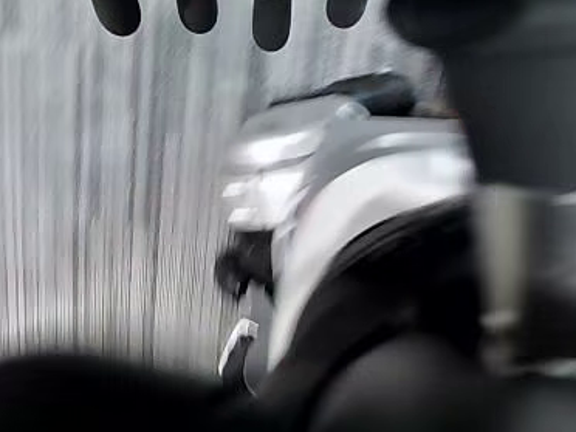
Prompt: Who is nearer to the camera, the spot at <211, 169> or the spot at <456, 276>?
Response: The spot at <456, 276>

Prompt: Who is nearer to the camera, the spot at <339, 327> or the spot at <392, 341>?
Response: The spot at <392, 341>

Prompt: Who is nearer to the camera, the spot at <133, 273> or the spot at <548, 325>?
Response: The spot at <548, 325>

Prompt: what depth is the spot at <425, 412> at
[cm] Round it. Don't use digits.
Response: Ten centimetres

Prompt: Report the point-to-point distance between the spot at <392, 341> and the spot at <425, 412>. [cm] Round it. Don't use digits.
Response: Three centimetres

